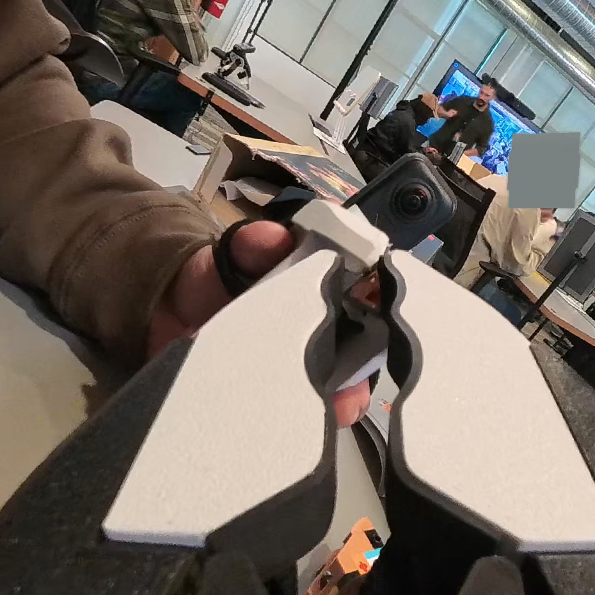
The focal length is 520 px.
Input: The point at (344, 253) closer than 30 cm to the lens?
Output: yes
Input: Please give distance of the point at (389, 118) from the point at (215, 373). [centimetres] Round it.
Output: 439
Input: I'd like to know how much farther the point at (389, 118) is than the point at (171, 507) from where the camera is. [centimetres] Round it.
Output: 407
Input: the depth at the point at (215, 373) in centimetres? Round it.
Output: 9
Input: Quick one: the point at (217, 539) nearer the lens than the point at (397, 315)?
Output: yes
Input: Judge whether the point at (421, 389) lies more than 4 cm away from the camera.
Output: yes
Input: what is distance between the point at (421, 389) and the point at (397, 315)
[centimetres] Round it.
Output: 2
